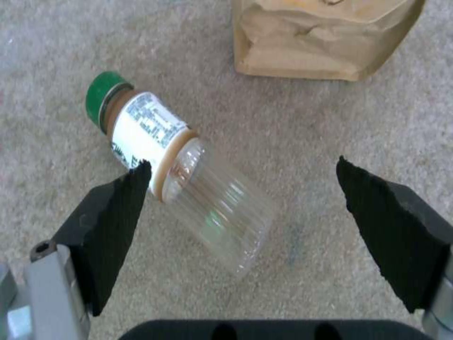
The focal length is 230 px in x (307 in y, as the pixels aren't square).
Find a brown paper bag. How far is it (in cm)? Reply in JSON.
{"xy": [326, 40], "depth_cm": 20.4}
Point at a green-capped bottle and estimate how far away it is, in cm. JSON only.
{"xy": [180, 167], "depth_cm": 16.9}
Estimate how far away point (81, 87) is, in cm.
23.9
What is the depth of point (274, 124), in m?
0.229
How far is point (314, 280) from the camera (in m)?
0.195
